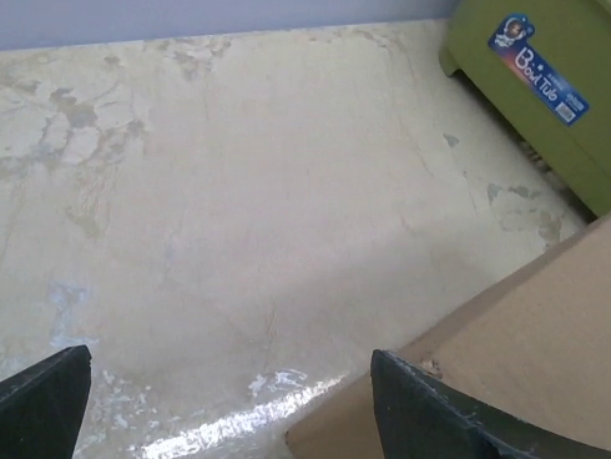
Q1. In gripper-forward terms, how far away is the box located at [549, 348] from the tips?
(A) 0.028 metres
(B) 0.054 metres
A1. (A)

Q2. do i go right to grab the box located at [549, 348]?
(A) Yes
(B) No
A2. (A)

